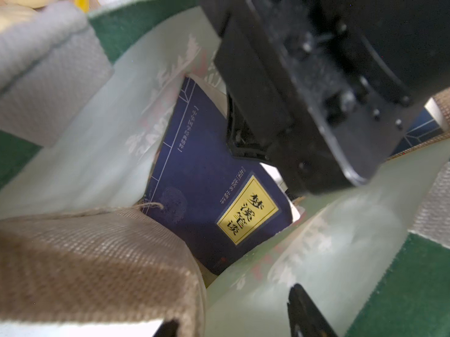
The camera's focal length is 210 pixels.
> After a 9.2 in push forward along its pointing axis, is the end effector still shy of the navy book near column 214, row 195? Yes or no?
no
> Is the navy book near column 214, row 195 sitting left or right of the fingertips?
Left, I think.
